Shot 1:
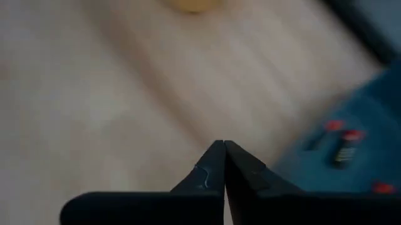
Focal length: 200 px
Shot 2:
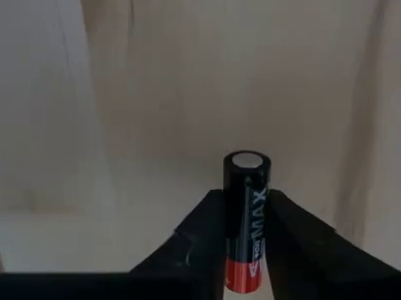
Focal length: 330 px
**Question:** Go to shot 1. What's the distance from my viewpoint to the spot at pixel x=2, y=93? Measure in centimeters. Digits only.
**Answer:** 21.3

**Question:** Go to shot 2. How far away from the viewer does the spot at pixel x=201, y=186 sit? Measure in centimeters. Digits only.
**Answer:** 11.7

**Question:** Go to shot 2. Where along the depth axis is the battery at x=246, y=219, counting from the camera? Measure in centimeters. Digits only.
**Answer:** 9.2

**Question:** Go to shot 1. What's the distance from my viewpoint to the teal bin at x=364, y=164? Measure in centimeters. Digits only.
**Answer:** 23.5

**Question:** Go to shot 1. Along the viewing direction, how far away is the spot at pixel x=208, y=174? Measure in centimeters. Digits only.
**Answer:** 6.7

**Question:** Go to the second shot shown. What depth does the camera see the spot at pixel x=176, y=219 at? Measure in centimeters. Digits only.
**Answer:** 12.2

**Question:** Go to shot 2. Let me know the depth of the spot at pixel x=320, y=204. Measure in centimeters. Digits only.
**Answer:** 12.2

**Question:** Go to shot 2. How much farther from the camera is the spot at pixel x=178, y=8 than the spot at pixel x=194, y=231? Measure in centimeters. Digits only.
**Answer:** 2.2

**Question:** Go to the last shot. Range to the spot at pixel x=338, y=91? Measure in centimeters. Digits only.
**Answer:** 10.7

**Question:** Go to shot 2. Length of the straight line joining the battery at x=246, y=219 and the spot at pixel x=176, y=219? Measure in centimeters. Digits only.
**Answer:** 3.8

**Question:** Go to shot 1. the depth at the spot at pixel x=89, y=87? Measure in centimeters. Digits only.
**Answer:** 22.4

